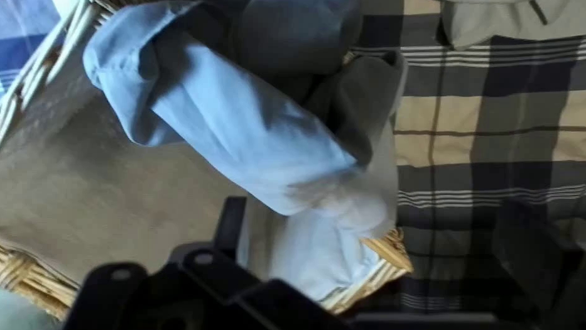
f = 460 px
farther from viewpoint the surface at x=5, y=245 vs the surface at x=495, y=12:
The surface at x=495, y=12.
distance from camera to the surface at x=534, y=163:
0.945 m.
the surface at x=489, y=90 camera depth:
0.865 m.
the surface at x=464, y=271 depth estimate:
1.110 m.
sensor-to-surface at x=417, y=231 distance:
1.052 m.
d(the surface at x=489, y=90, the surface at x=5, y=245):
0.801 m.
